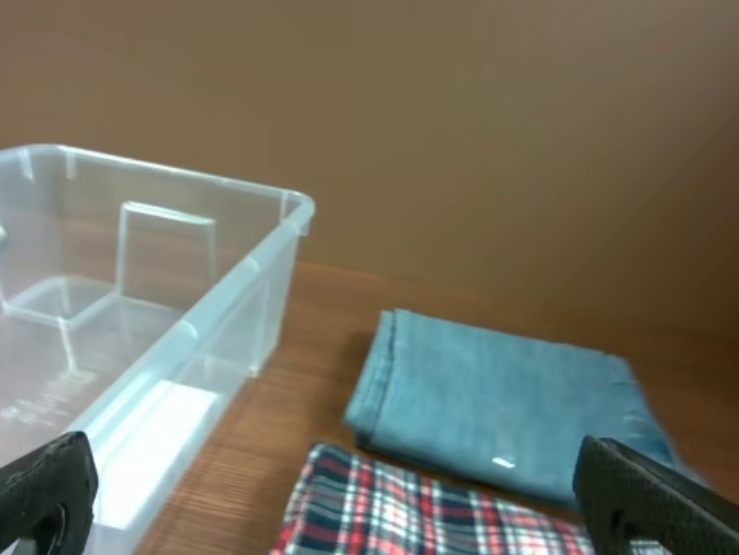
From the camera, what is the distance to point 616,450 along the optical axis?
0.09 metres

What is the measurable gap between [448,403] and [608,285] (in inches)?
13.69

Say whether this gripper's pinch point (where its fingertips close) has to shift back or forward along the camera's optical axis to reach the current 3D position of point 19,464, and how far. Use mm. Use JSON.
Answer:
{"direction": "back", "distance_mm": 21}

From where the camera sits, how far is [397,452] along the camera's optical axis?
0.34 meters

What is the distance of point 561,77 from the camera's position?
518mm

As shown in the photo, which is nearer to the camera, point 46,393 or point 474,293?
point 46,393

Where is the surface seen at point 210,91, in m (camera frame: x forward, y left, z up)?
(0.558, 0.182, 0.211)

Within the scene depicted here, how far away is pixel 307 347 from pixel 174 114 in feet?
1.07

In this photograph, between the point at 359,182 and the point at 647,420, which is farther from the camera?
the point at 359,182

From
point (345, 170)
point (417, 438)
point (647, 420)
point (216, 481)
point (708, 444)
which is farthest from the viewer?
point (345, 170)

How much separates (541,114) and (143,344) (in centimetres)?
45.6

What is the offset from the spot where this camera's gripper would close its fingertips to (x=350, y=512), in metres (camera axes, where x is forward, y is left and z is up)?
(0.168, 0.006, -0.089)

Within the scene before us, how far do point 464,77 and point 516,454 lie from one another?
0.38 meters

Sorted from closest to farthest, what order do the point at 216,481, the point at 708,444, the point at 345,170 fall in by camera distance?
the point at 216,481
the point at 708,444
the point at 345,170

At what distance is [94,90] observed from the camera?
22.46 inches

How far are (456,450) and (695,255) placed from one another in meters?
0.43

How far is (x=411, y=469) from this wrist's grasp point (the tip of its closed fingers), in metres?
0.27

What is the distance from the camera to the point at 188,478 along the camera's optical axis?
1.017 feet

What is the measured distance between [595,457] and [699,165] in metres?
0.57

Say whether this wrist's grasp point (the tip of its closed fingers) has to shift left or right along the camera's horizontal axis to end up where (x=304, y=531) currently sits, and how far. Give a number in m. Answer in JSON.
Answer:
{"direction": "left", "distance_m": 0.028}

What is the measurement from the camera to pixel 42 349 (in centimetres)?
39.3

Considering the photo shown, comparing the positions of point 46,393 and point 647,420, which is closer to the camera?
point 46,393

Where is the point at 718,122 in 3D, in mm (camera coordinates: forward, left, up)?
(523, -357, 159)

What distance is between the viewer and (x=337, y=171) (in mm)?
586

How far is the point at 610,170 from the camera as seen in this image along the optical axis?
55.5 centimetres

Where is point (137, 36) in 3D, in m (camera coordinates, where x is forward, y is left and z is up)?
(0.540, 0.258, 0.268)

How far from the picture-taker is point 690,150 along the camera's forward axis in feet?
1.76
